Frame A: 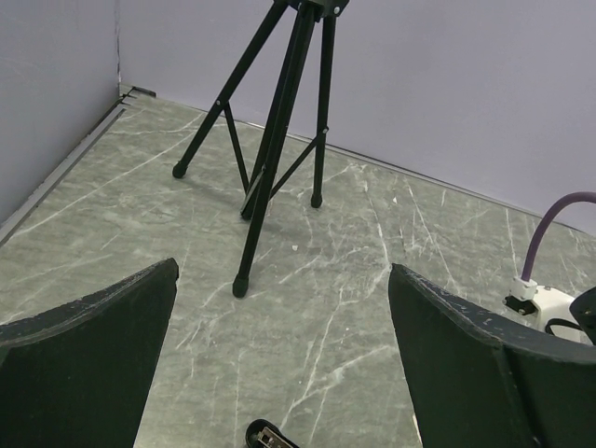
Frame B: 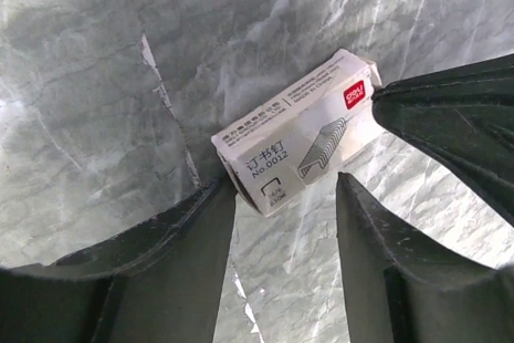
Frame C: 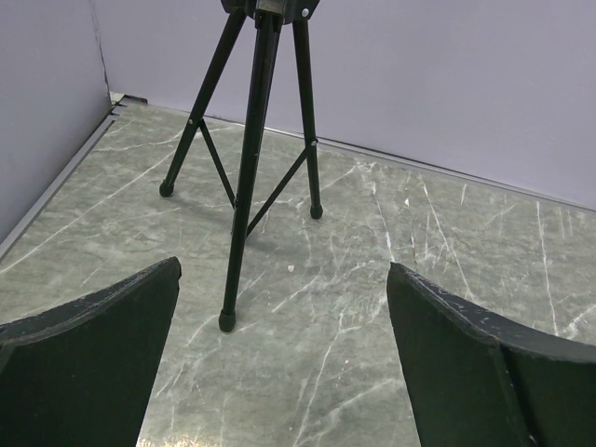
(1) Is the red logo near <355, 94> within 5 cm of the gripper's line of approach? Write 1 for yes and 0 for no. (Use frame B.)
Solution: 1
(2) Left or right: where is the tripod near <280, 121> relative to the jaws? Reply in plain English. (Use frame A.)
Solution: Left, as far as I can tell.
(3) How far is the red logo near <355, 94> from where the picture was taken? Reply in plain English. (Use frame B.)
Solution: Around 14.2 cm.
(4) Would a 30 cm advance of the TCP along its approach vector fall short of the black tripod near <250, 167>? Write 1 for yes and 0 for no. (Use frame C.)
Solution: 0
